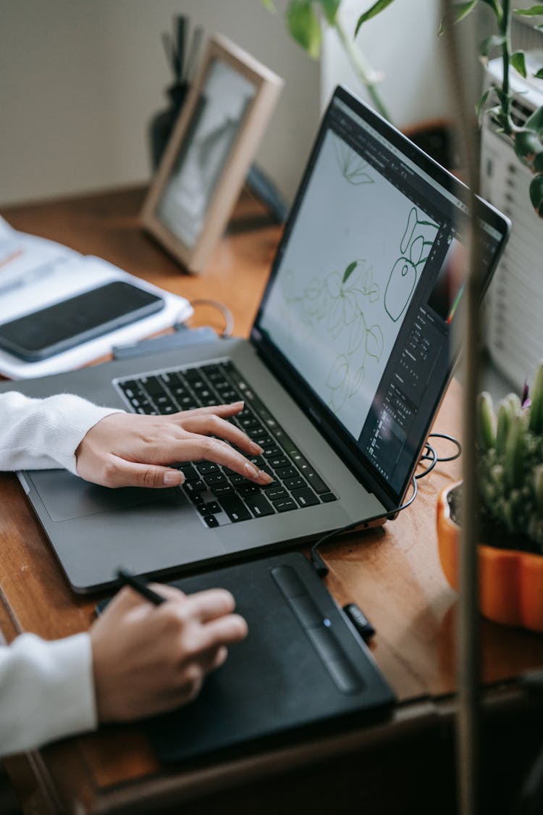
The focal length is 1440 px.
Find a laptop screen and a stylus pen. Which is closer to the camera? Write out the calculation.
Laptop screen: pixel (370, 290), depth ~ 116.9 cm
Stylus pen: pixel (140, 587), depth ~ 97.9 cm
Depths: 97.9 < 116.9
Answer: stylus pen
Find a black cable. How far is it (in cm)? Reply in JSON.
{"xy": [391, 513], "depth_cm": 110.3}
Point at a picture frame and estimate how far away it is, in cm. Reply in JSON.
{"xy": [209, 153], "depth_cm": 156.7}
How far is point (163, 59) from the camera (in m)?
1.839
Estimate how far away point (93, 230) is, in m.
1.660
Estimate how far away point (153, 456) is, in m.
1.144
